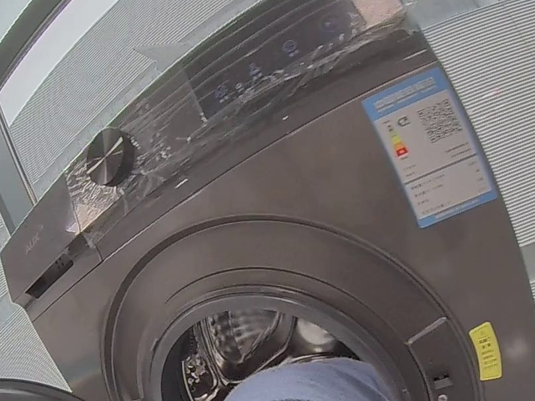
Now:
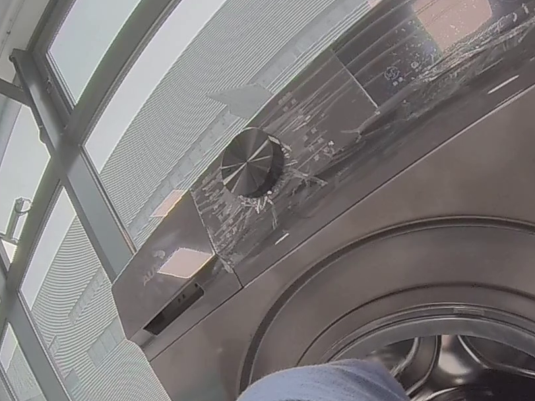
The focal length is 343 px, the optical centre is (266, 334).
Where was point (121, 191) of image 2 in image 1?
[29, 146]
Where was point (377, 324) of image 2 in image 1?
[202, 299]
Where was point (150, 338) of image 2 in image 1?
[31, 300]
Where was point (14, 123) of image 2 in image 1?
out of view
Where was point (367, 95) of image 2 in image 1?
[200, 108]
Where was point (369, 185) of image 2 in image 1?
[196, 184]
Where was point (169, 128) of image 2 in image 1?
[83, 86]
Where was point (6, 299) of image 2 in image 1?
out of view
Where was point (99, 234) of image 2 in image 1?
[3, 190]
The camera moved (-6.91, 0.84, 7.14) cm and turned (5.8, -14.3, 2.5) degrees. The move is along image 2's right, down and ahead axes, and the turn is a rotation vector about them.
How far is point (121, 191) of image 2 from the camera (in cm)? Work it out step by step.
In image 1: (29, 146)
Lens distortion: too large to triangulate
Depth ≈ 147.9 cm
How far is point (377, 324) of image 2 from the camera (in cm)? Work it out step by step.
In image 1: (202, 299)
Lens distortion: small
Corrected for the turn = (202, 299) rotated by (-5.8, 14.3, -2.5) degrees = (288, 335)
Parallax in x = 288 − 377 = -89 px
Pixels from centre = 288 − 266 = 22 px
Depth = (focal length × move right − pixels from centre × move ahead) ÷ parallax = (343 × (-6.91) − 22 × 7.14) ÷ (-89) = (-2370.13 − 157.08) ÷ (-89) = -2527.21 ÷ (-89) = 28.4 cm
